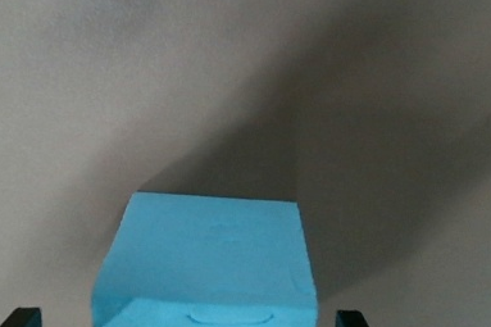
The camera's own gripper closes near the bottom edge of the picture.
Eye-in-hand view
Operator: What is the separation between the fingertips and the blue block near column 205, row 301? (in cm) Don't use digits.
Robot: four centimetres
